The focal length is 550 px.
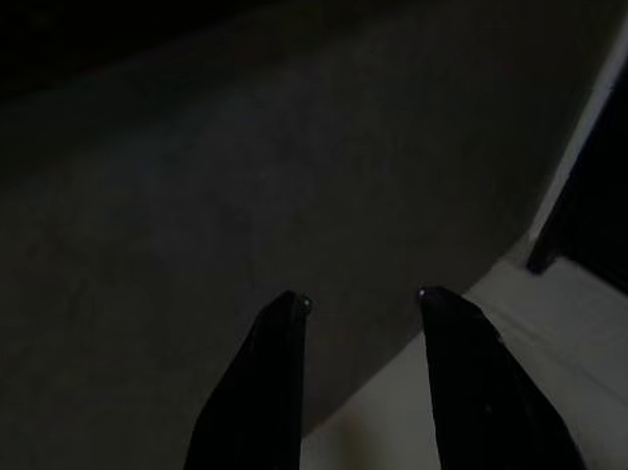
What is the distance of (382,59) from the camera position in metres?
0.40

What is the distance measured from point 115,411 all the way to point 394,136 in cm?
31.6

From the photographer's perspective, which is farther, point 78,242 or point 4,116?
point 78,242

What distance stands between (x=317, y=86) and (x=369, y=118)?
3.18 inches

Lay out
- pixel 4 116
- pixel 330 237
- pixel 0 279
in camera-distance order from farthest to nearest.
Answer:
pixel 330 237 → pixel 0 279 → pixel 4 116

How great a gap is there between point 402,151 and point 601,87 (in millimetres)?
535

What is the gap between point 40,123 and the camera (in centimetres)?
23.6

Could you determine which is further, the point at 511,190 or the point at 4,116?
the point at 511,190

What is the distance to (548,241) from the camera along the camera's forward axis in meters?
1.04

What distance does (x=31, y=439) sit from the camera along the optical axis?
35.5 centimetres

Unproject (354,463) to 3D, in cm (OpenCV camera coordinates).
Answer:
(6.1, 35.1, 83.2)

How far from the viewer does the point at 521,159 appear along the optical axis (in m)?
0.81

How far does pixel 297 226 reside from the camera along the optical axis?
44.3cm

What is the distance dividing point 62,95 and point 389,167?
12.59 inches

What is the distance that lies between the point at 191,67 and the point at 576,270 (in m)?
1.06

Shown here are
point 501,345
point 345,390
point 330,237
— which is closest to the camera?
point 501,345

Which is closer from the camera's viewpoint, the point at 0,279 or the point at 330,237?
the point at 0,279

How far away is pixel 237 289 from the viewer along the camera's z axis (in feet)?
1.42

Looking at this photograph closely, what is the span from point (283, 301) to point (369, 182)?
39.6 centimetres

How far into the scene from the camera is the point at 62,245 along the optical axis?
284 millimetres

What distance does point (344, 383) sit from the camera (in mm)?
806

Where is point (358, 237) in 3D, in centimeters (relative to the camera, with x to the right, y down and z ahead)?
(4.3, 0.1, 53.7)

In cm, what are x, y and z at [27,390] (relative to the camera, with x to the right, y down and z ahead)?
(-17.3, 9.4, 32.7)
